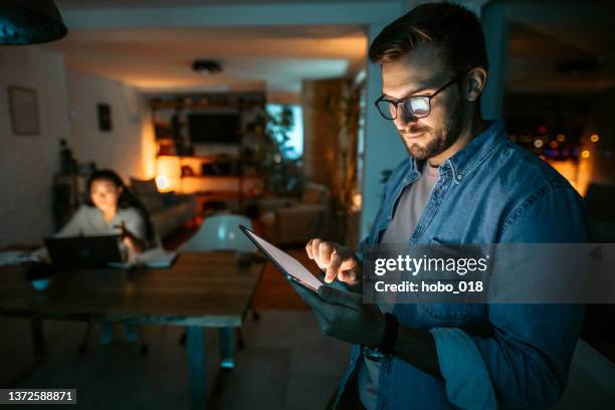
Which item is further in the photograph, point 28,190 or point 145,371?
point 28,190

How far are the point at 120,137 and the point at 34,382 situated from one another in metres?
5.52

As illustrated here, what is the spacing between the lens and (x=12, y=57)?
366cm

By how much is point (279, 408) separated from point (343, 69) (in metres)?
5.18

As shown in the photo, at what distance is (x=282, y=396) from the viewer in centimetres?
205

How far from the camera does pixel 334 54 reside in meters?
4.70

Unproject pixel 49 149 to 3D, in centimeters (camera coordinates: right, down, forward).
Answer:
(-299, -65, 421)

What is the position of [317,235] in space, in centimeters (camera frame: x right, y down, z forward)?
(13, 42, 503)

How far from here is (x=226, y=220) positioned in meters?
2.87

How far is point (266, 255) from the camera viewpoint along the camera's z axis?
0.73 m

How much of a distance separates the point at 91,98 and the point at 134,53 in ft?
6.26

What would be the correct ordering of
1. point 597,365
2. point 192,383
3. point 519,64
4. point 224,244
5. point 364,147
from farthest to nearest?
1. point 519,64
2. point 364,147
3. point 224,244
4. point 192,383
5. point 597,365

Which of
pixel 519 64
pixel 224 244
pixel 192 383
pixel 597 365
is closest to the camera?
pixel 597 365

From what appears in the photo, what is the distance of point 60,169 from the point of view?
436 cm

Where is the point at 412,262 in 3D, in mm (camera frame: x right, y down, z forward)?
(235, 129, 811)

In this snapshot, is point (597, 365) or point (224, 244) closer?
point (597, 365)

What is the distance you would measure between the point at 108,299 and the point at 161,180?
6.10 metres

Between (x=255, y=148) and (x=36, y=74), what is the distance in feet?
13.6

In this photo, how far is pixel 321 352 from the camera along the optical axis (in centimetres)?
247

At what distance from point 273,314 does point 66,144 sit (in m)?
3.47

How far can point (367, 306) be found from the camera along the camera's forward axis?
2.08 ft

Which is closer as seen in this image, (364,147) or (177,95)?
(364,147)

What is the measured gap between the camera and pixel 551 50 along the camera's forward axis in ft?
12.4
